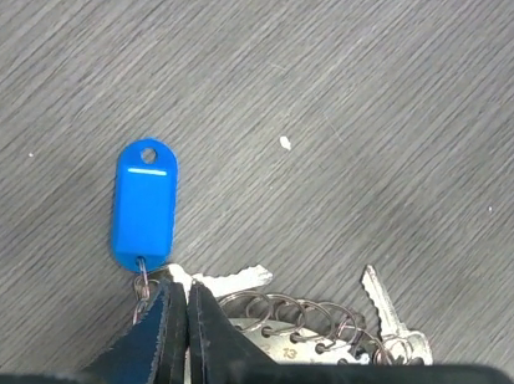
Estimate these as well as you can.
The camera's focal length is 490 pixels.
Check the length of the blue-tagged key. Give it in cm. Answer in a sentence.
Along its longest axis, the blue-tagged key measures 4.8 cm.
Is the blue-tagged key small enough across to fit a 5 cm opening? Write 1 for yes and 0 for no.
1
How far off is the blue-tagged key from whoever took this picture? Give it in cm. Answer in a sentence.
The depth of the blue-tagged key is 17.4 cm.
